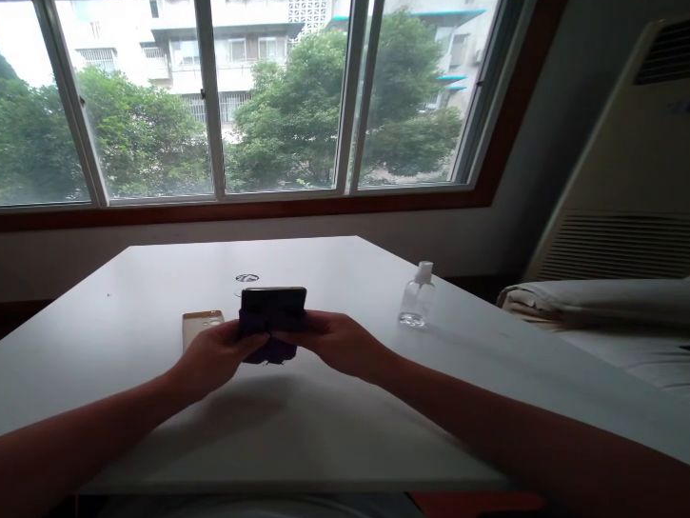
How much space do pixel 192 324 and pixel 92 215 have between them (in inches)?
62.89

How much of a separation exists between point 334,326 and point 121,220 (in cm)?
180.7

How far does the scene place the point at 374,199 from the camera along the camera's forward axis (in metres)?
1.99

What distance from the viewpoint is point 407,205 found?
7.238 feet

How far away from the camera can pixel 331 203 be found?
1.91 metres

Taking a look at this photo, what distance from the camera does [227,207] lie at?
1687 millimetres

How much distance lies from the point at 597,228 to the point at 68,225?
10.374ft

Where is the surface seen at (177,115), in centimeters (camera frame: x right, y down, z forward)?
(-409.1, -496.0, 683.5)

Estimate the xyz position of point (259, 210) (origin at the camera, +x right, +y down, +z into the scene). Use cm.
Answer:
(-49.6, -39.3, 176.4)

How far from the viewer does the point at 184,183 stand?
6.36 metres

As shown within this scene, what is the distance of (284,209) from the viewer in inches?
71.47

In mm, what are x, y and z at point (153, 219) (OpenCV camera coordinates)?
(-1137, -343, 1579)

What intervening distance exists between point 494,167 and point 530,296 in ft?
3.91

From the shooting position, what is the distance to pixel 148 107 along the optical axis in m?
6.25

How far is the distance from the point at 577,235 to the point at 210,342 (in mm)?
2467

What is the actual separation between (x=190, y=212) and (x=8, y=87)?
6.07 metres

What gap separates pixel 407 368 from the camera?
0.35m

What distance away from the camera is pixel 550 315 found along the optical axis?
59.09 inches
